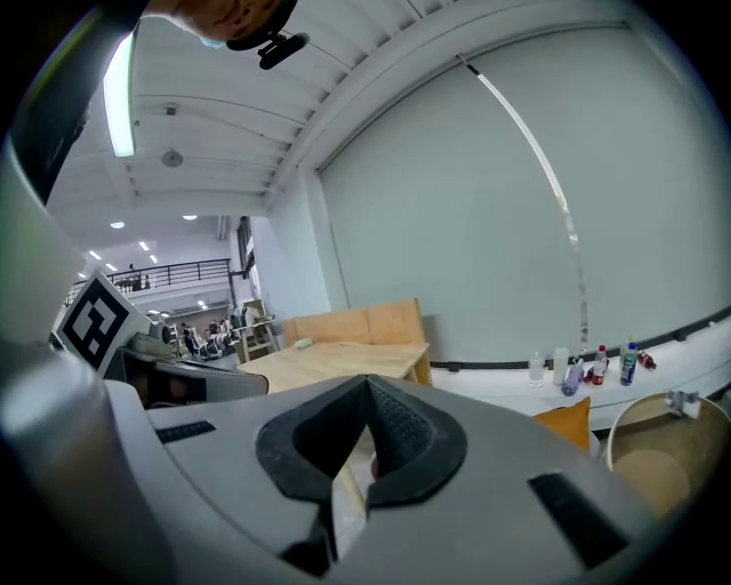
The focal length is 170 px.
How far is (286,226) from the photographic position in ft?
6.606

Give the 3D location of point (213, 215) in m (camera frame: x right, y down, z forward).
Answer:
(-2.170, -1.063, 1.833)

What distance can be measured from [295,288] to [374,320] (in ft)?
4.206

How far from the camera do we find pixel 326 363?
3.294 feet

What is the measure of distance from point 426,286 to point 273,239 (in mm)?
2303

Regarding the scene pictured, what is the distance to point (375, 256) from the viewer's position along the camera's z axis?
1409 millimetres

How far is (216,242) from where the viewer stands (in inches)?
231.98

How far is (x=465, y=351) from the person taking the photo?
102.3cm

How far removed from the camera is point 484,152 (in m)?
0.737

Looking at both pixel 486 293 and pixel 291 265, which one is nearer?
pixel 486 293

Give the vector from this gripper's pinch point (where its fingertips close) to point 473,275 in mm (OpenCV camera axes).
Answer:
(646, -142, 832)

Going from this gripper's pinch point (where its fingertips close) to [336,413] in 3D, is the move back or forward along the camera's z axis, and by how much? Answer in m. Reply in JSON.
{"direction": "back", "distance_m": 0.034}

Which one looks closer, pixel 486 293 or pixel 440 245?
pixel 486 293

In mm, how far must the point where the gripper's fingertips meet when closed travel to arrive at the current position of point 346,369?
837

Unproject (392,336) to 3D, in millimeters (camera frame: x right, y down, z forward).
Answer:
(169, 305, 1120)

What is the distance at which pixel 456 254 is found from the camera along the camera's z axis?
987 mm

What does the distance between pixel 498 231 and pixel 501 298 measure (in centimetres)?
38.3

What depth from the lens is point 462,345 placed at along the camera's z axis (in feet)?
3.397

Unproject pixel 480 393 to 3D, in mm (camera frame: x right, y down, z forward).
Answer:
(659, 599, 809)

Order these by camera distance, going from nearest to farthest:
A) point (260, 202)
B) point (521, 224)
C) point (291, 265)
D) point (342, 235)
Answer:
point (521, 224)
point (342, 235)
point (291, 265)
point (260, 202)

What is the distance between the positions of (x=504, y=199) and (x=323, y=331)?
1741 mm

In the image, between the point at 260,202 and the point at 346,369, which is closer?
the point at 346,369

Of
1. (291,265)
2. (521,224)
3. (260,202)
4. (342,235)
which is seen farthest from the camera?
(260,202)

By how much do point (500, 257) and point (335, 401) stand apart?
1095 millimetres

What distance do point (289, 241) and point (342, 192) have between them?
0.915 meters

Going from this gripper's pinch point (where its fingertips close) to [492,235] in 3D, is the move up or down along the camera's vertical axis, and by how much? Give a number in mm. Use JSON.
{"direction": "up", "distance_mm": 364}

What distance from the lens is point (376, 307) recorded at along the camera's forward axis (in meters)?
1.198
